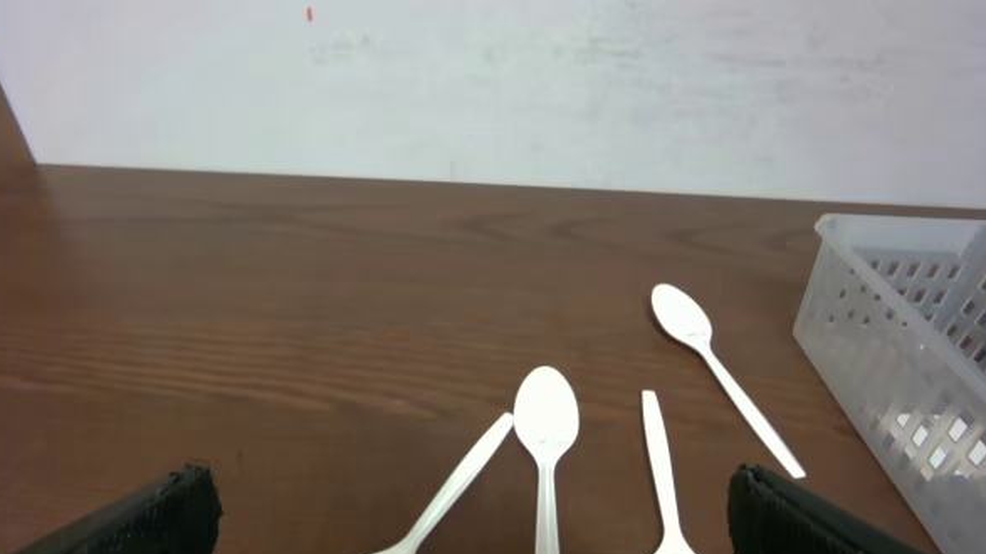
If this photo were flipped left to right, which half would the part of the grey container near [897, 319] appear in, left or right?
left
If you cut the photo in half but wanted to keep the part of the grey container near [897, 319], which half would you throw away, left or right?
left
